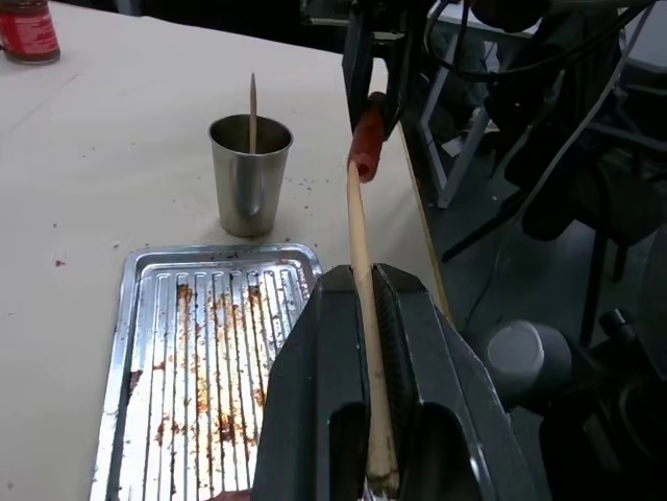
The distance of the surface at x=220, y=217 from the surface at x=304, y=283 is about 10 cm.
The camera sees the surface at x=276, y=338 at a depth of 27 cm.
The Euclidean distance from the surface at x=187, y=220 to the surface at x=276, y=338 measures 14 cm.
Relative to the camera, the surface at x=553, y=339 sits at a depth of 44 cm.
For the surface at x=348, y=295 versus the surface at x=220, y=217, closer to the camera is the surface at x=348, y=295.
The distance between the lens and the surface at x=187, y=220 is 34 cm.
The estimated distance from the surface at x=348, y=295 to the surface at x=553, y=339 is 45 cm.
